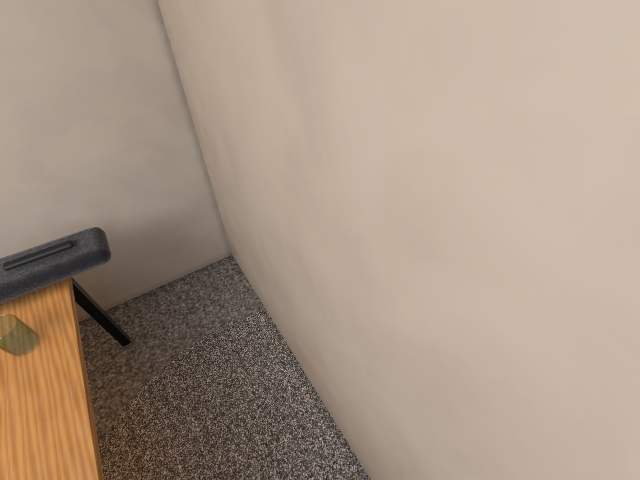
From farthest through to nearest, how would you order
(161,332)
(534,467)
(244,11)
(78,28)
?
(161,332)
(78,28)
(244,11)
(534,467)

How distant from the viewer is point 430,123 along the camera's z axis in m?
0.357

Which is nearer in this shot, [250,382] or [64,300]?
[64,300]

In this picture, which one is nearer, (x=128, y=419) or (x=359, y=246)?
(x=359, y=246)

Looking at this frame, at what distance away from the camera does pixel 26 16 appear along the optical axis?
39.32 inches

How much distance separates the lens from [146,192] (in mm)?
1586

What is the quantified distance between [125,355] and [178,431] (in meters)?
0.543

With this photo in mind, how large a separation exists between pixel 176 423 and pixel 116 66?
1.590 metres

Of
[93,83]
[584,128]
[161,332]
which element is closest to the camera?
[584,128]

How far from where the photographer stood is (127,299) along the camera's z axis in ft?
6.401

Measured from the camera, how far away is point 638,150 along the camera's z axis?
8.64 inches

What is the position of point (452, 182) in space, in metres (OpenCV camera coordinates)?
(0.155, -0.067, 0.365)

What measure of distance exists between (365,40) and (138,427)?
1.843 m

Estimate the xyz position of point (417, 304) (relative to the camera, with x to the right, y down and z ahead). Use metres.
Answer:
(0.164, 0.109, 0.525)

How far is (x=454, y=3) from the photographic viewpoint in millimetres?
283

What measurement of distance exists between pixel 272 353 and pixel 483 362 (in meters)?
1.471

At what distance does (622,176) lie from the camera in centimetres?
23.3

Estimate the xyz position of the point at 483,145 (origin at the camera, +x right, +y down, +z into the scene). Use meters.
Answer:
(0.165, -0.095, 0.314)

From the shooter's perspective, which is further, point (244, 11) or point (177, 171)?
point (177, 171)

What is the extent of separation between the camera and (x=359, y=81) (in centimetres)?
42.7

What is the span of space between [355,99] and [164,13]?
1121 mm

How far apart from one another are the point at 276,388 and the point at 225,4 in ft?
5.239

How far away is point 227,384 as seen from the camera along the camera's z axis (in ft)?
5.360
